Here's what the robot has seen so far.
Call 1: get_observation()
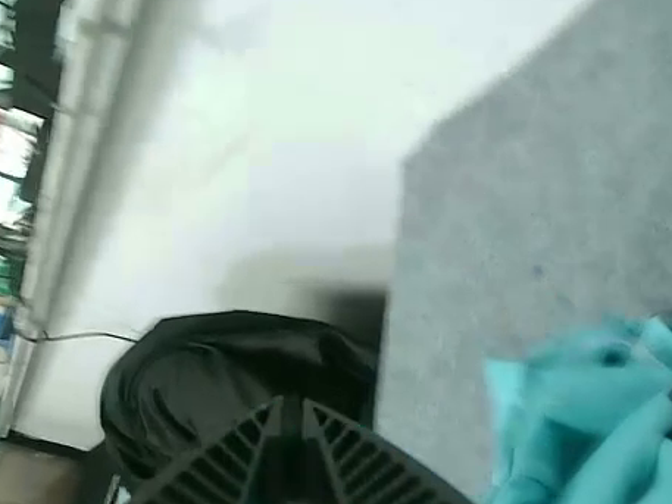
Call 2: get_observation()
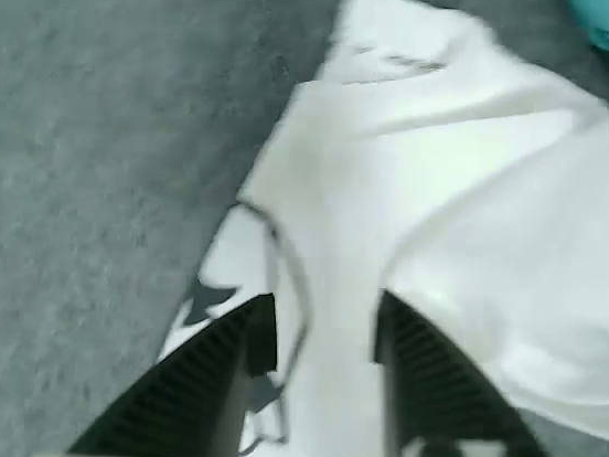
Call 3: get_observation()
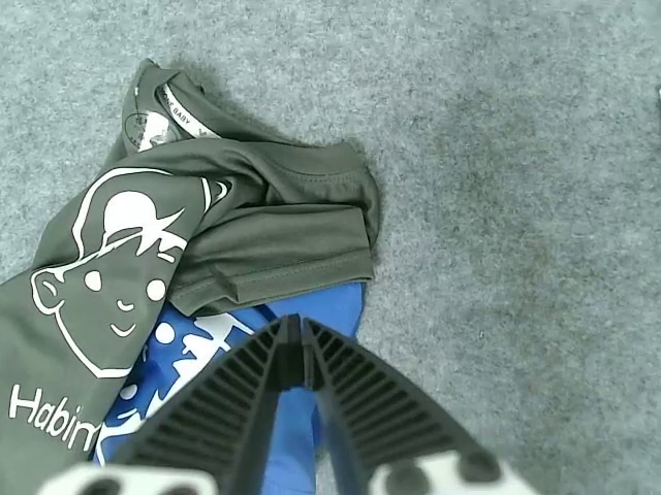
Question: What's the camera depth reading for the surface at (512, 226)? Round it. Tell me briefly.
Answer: The depth is 28 cm.

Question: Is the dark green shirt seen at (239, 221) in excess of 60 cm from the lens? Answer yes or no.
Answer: no

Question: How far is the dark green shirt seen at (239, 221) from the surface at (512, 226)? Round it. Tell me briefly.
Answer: About 16 cm.

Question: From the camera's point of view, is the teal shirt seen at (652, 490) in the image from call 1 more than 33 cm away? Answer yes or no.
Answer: no

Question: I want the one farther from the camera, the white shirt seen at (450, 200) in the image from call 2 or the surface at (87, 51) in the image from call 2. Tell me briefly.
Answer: That would be the surface at (87, 51) in the image from call 2.

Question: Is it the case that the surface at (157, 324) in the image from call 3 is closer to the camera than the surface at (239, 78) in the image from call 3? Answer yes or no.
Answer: yes

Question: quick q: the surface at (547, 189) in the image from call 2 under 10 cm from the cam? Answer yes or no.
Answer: no

